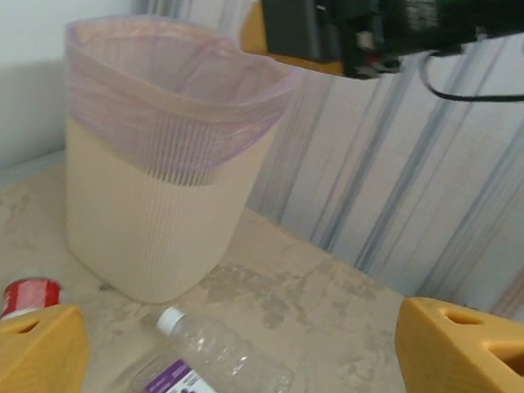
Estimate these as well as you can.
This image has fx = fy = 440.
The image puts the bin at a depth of 47 cm.
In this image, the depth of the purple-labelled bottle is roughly 46 cm.
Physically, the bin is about 37 cm in length.
